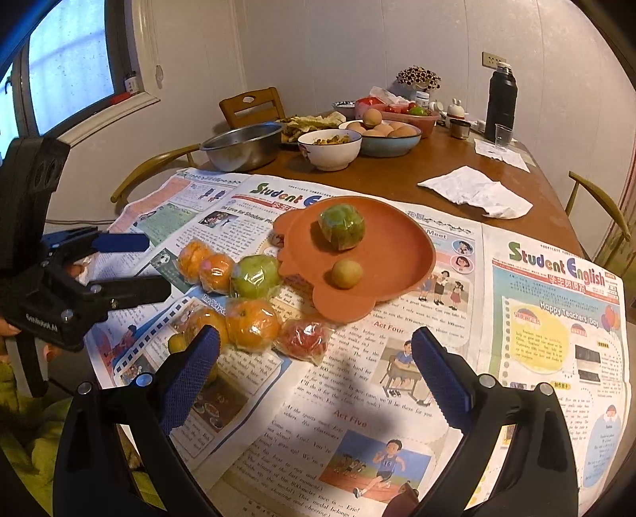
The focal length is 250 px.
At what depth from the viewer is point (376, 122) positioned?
0.459 metres

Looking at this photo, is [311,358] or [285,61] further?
[285,61]

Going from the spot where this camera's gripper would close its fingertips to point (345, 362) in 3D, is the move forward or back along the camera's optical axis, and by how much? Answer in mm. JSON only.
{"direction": "forward", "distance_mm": 38}

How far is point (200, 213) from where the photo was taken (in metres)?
0.353

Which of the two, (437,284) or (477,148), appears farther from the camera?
(477,148)

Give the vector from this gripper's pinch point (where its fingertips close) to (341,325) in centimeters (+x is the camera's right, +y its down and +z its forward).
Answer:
(2.0, 1.5, 6.3)

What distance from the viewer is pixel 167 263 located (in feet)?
0.894

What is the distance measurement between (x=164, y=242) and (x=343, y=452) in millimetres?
331

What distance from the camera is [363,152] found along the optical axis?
1.471 feet

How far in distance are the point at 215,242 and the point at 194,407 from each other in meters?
0.199

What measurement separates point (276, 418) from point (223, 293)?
0.123m

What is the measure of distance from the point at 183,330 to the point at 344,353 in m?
0.147

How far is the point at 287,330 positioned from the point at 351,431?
3.27 inches

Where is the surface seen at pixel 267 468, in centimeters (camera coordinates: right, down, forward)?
(-3.0, 13.1, 11.2)

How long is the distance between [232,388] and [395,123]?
58.6cm

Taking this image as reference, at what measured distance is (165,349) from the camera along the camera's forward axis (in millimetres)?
182

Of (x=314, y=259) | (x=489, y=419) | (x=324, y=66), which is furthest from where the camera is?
(x=324, y=66)

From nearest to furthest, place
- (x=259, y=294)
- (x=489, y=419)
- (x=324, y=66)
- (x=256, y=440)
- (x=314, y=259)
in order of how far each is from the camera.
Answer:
(x=489, y=419) < (x=256, y=440) < (x=259, y=294) < (x=314, y=259) < (x=324, y=66)

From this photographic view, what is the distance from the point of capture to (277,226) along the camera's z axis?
25.6 centimetres

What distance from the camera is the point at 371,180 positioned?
374mm

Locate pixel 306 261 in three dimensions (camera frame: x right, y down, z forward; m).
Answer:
(-0.008, -0.001, 0.239)

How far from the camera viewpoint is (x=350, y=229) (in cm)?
22.7

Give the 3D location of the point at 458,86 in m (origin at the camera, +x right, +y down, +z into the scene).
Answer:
(0.646, -0.792, 0.737)

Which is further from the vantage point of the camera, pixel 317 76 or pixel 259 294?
pixel 317 76

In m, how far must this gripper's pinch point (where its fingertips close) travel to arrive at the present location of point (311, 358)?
0.045

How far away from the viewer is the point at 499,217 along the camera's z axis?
272mm

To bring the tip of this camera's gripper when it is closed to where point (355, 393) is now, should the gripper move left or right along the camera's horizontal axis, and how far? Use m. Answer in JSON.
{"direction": "right", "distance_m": 0.027}
